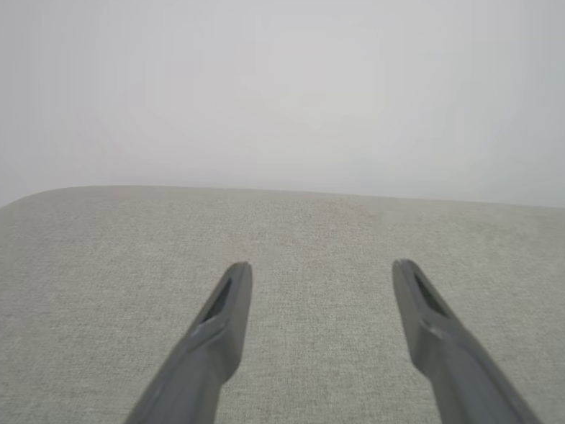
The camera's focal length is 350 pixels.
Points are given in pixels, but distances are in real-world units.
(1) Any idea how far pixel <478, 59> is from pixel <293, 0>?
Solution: roughly 30.3 cm
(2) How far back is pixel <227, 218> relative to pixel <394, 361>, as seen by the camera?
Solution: roughly 17.1 cm
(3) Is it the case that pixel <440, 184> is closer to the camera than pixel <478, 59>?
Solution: no
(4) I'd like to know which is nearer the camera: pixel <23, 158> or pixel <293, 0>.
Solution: pixel <293, 0>
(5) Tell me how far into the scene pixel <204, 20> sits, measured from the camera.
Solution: roughly 52.0 cm
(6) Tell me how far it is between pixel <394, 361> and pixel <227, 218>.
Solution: roughly 23.7 cm
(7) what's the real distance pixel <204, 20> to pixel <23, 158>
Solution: roughly 36.9 cm
